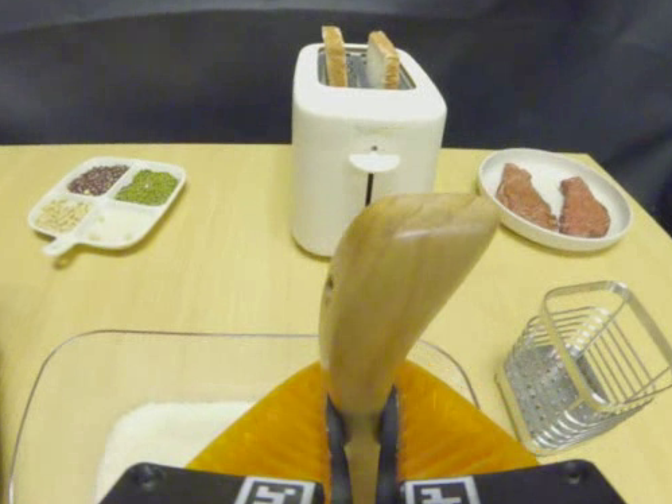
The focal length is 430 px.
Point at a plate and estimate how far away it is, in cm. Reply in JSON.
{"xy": [548, 167], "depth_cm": 55.6}
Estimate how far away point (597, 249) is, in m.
0.435
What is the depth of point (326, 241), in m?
0.382
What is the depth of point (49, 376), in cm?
24.8
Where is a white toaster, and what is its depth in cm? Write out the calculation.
Pixel: (369, 131)
Endpoints: (292, 149), (439, 149)
Apparent span = 439 - 292 = 147 px
True span ~ 11.7 cm
Distance from the camera = focal length * true span / apparent span = 430 * 11.7 / 147 = 34.2 cm
